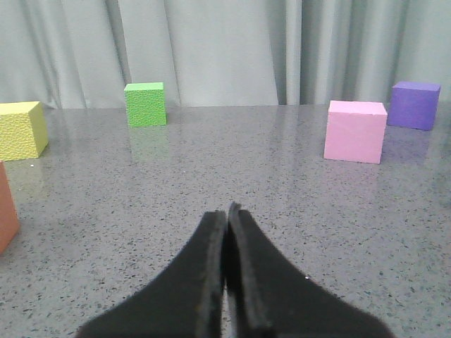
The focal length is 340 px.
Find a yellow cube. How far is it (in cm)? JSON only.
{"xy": [24, 140], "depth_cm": 43.2}
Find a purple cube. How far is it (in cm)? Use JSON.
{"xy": [414, 102], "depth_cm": 51.8}
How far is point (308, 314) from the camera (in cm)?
6.2
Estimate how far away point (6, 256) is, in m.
0.26
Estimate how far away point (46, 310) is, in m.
0.21
